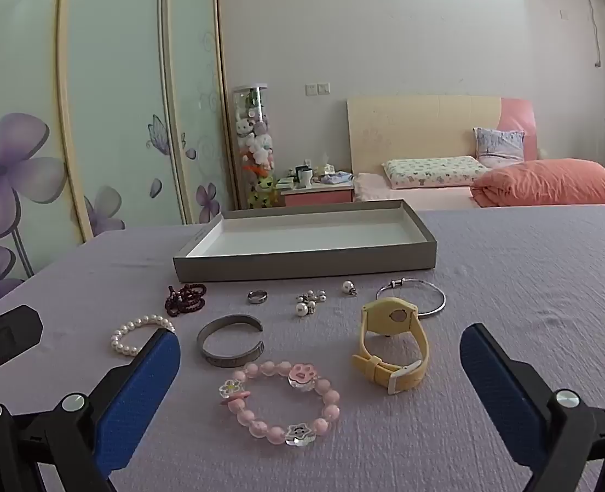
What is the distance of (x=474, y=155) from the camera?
2.204 m

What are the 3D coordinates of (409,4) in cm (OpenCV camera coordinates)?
(76.5, -177.2, 193.0)

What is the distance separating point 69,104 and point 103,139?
0.742 ft

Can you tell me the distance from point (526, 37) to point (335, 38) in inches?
62.31

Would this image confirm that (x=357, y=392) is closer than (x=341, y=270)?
Yes

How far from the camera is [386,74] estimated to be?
215.2cm

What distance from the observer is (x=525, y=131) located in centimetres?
207.0

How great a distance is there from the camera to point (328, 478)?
0.534 feet

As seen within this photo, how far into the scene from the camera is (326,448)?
0.184m

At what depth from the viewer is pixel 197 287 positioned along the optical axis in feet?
1.342

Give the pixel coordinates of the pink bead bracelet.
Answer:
(279, 404)

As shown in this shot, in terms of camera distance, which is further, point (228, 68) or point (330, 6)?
point (228, 68)

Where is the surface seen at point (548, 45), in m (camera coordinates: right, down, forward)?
(2.002, -1.632, 1.849)

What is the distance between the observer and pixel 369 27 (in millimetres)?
2038

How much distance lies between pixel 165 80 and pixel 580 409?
72.32 inches

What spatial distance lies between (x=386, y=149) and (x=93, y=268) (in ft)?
7.036

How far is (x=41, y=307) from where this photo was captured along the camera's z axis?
1.234ft

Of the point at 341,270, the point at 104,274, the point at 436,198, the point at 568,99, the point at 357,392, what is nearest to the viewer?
the point at 357,392
